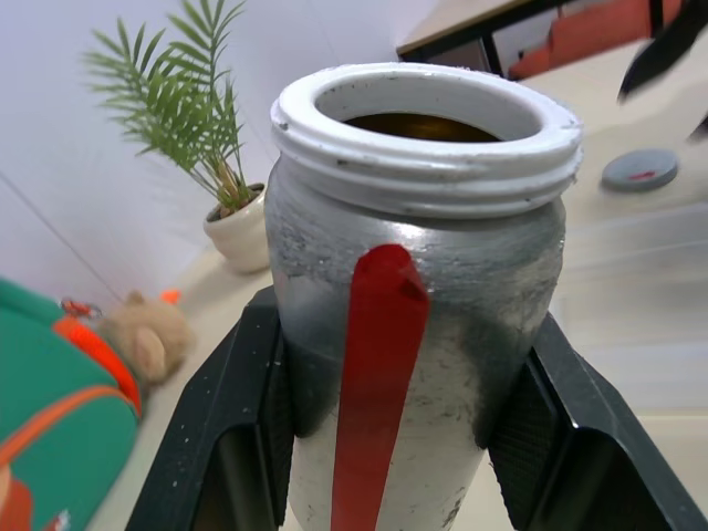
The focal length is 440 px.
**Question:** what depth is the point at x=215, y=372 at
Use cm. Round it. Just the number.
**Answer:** 6

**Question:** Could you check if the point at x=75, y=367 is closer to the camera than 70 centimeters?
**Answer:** Yes

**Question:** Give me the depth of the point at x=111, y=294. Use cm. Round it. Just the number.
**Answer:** 57

